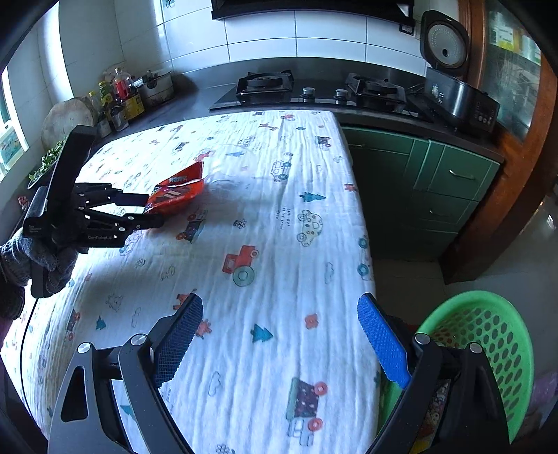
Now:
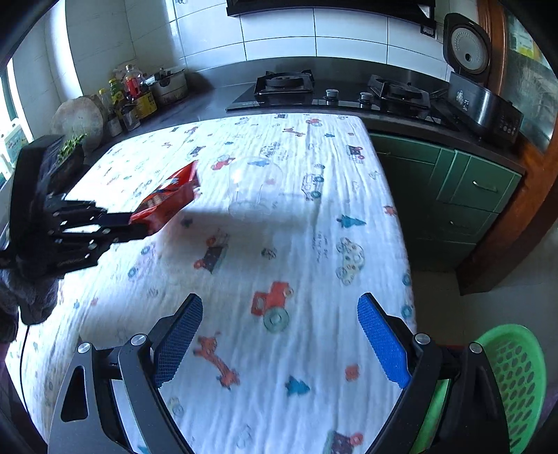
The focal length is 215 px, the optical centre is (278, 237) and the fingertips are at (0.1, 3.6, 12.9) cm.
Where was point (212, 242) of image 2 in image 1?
[193, 218]
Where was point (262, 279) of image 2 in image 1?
[233, 244]
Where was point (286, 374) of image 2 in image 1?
[251, 322]
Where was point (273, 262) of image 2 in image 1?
[242, 231]
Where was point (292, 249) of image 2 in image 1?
[259, 220]
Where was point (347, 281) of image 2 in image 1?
[306, 244]
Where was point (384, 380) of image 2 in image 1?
[344, 331]
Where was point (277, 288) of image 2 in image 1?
[245, 251]
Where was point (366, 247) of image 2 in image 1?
[325, 216]
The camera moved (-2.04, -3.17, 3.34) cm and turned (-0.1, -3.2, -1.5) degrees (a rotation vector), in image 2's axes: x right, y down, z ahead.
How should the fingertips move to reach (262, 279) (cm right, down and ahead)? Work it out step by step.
In image 1: (233, 244)
Lens distortion: small
Without the rotation = (233, 244) rotated by (0.1, 3.2, 1.5) degrees = (245, 243)
Parallax in y = 243 − 279 = -36 px
Pixels from centre = 243 − 237 = 6 px
Depth = (focal length × move down − pixels from centre × move ahead) ÷ parallax = (215 × (-3.17) − 6 × 3.34) ÷ (-36) = (-681.55 − 20.04) ÷ (-36) = -701.59 ÷ (-36) = 19.5 cm
Right of the camera = (x − centre x) × depth ÷ focal length = (262 − 278) × 19.5 ÷ 215 = -1.5 cm
Down from the camera = (y − centre y) × depth ÷ focal length = (279 − 237) × 19.5 ÷ 215 = 3.8 cm
From the fingertips = (right, down, depth) − fingertips = (-1.5, 3.8, 19.5) − (0.1, 3.6, 12.9) = (-1.6, 0.2, 6.6) cm
If I closed now, would that point be between the fingertips? no
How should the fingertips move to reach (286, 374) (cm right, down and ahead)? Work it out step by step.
In image 1: (251, 322)
Lens distortion: too large to triangulate
Depth ≈ 13.6 cm
Right of the camera ≈ 0.6 cm
Down from the camera ≈ 10.1 cm
From the fingertips = (right, down, depth) − fingertips = (0.6, 10.1, 13.6) − (0.1, 3.6, 12.9) = (0.5, 6.5, 0.7) cm
If I closed now, would that point be between the fingertips? no
